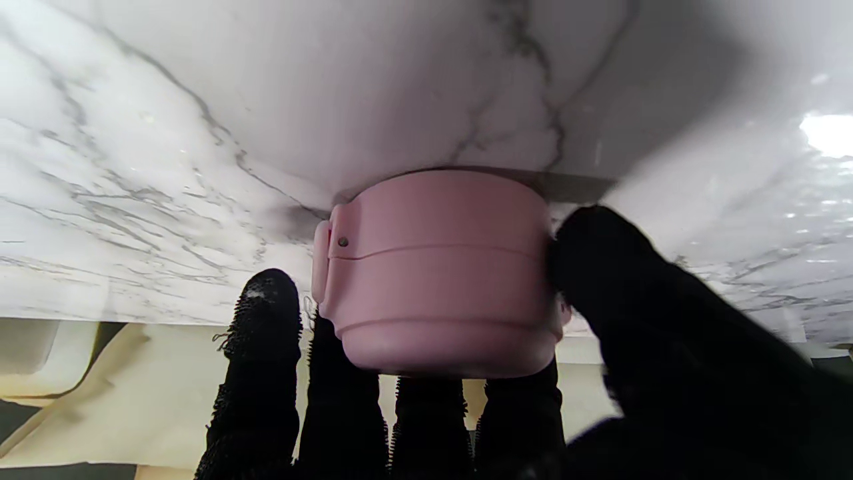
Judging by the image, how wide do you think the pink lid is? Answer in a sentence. I'd estimate 0.06 m.
